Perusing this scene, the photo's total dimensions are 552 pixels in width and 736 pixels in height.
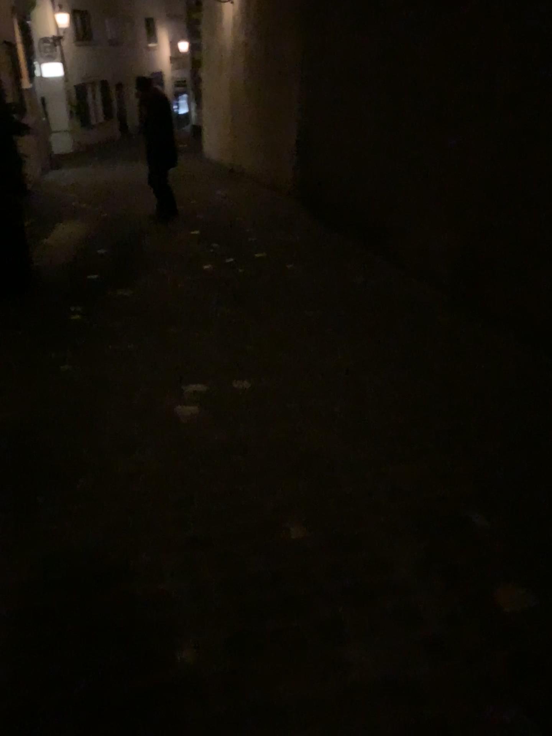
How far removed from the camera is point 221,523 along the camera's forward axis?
205 centimetres

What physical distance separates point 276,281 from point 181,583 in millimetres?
3171

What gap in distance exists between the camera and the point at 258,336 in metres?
3.65

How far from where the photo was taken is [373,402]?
2.82 m

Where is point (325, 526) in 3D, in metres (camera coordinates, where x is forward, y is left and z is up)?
(2.04, -0.17, -0.55)

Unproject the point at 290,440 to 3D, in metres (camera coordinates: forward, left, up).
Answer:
(2.55, -0.07, -0.33)

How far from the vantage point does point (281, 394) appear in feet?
9.65

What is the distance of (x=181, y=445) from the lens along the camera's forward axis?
252cm

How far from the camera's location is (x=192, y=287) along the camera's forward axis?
4516mm

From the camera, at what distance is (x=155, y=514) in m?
2.09

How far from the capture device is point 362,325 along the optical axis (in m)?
3.74

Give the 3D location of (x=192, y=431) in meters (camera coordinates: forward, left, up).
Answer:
(2.63, 0.35, -0.31)

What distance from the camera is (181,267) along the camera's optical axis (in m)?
4.95

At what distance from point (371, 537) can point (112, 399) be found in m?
1.49
